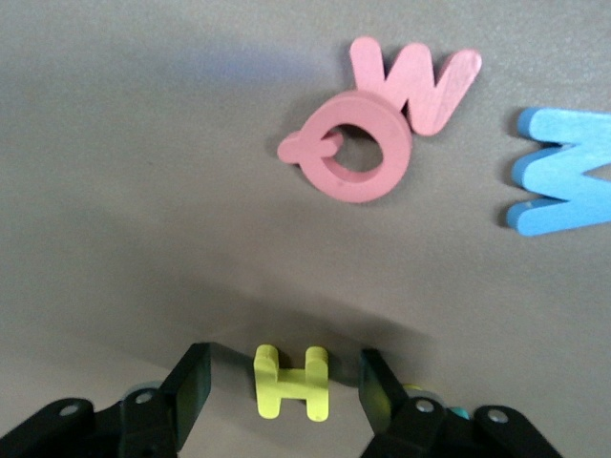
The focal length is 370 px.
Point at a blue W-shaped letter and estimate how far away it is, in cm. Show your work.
Pixel: (578, 200)
Edge pixels: (558, 109), (558, 230)
Apparent size = 230 - 109 = 121 px
Real size ≈ 3.6 cm
Distance = focal length × real size / apparent size = 370 × 3.6 / 121 = 11.0 cm
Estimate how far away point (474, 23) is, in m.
0.102
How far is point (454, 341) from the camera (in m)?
0.141
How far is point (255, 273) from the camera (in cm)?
13.7
